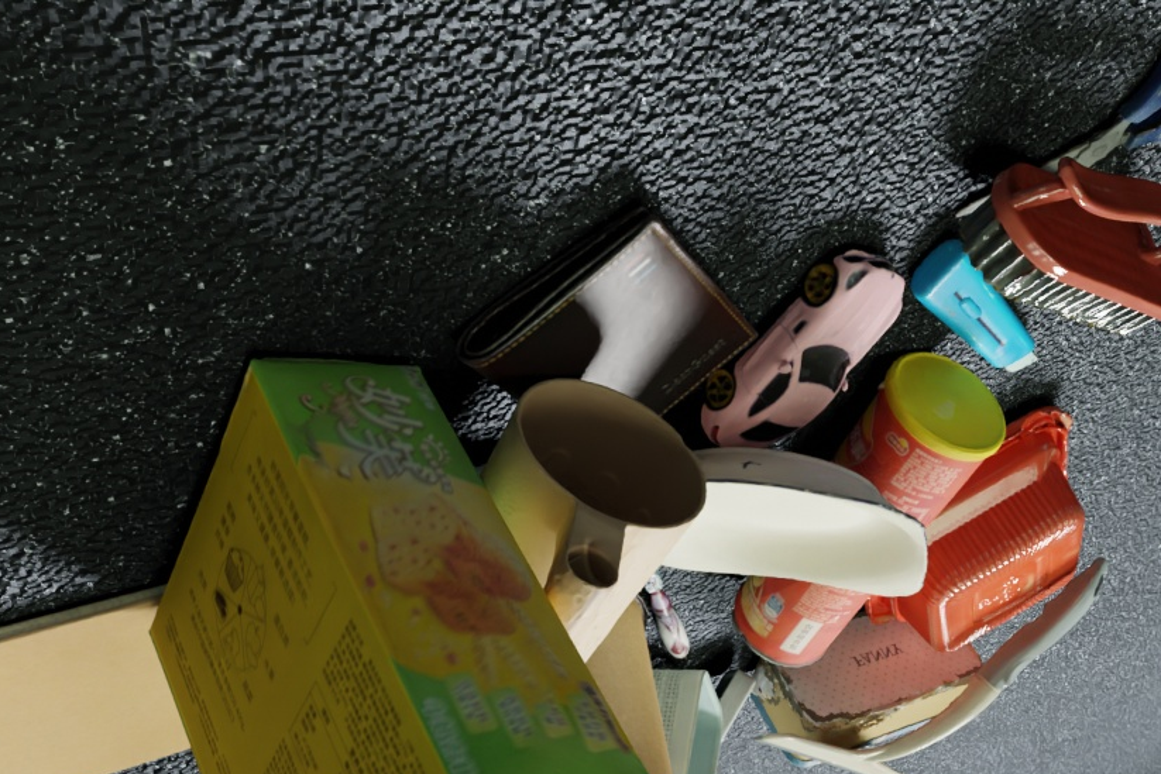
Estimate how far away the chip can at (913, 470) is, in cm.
75.2
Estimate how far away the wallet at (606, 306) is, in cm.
54.9
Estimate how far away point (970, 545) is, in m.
0.835
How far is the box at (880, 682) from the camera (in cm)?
97.3
